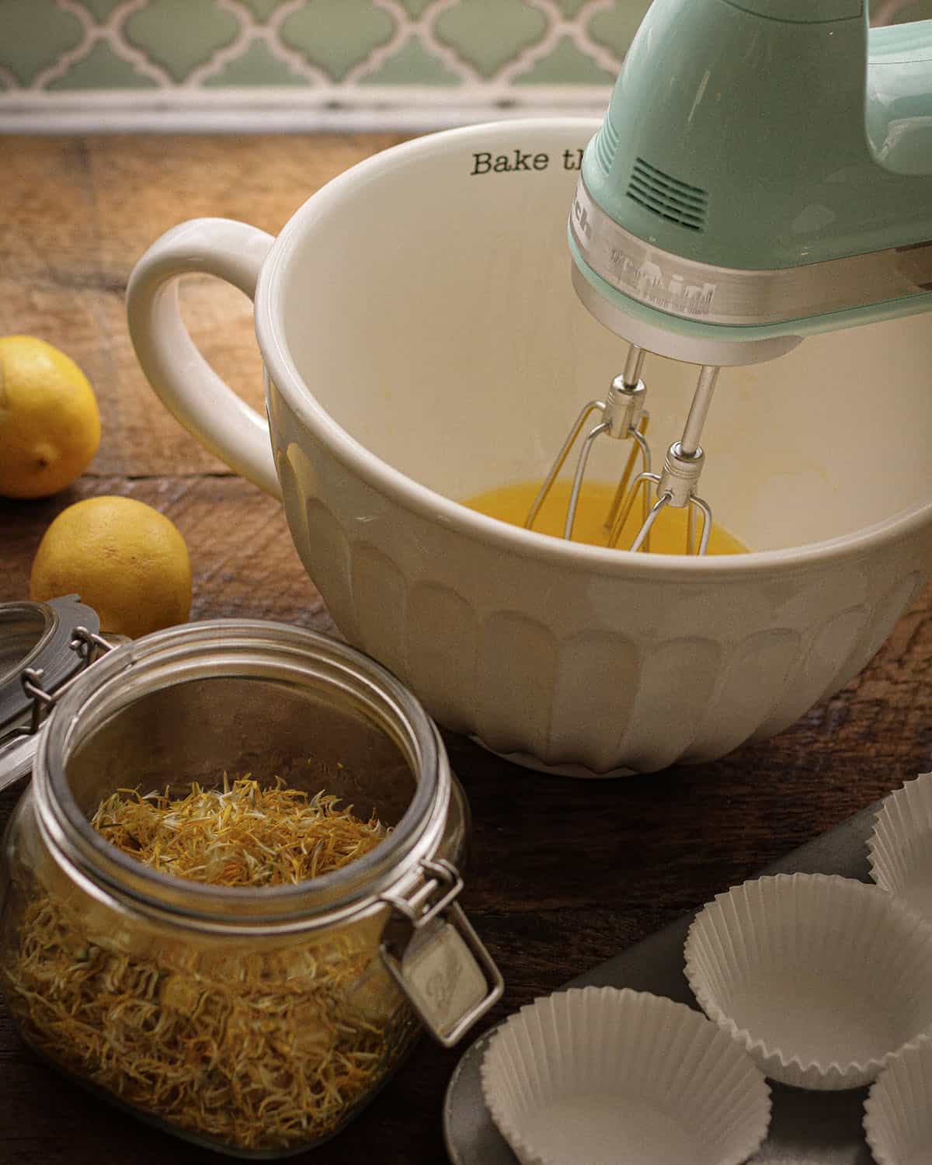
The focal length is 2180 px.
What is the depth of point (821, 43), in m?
0.715
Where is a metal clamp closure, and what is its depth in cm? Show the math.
Position in the image: (438, 954)
Opposite edges: (422, 861), (459, 1036)
Span in the image = sqrt((459 - 422)^2 + (1036 - 861)^2) = 179 px
Physical span: about 5.8 cm
Distance from the camera = focal length * physical span / span in the image = 2180 * 5.8 / 179 = 70.6 cm
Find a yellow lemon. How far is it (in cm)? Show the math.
Position in the image: (116, 564)
Opposite edges: (43, 535), (190, 594)
Span in the image = sqrt((190 - 43)^2 + (594 - 535)^2) = 158 px
Physical span: about 6.4 cm
Distance from the camera = focal length * physical span / span in the image = 2180 * 6.4 / 158 = 88.3 cm
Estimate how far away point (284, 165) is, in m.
1.237
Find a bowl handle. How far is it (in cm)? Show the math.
Position in the image: (179, 349)
Opposite edges: (179, 225), (261, 488)
Span in the image = sqrt((261 - 179)^2 + (488 - 225)^2) = 275 px
Physical span: about 11.3 cm
Distance from the camera = focal length * physical span / span in the image = 2180 * 11.3 / 275 = 89.6 cm
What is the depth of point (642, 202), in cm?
73.8
